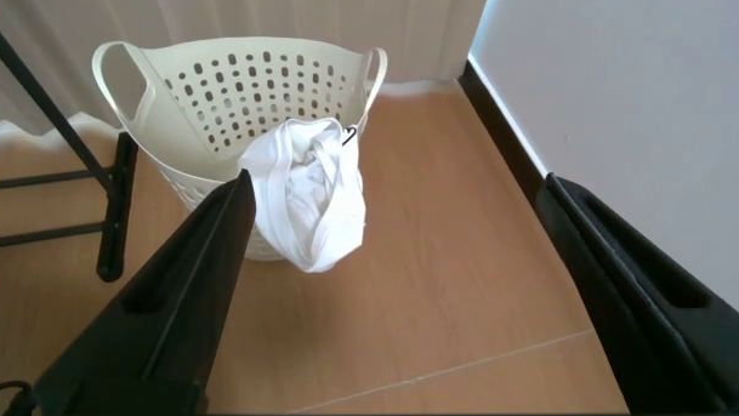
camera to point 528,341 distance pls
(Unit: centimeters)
approx. 74.8 centimeters
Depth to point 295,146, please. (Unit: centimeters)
approx. 57.2 centimeters
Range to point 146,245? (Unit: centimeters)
approx. 81.6 centimeters
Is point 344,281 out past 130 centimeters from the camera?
no
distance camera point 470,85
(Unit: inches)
approx. 46.0 inches
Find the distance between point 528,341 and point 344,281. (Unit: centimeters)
approx. 37.4 centimeters
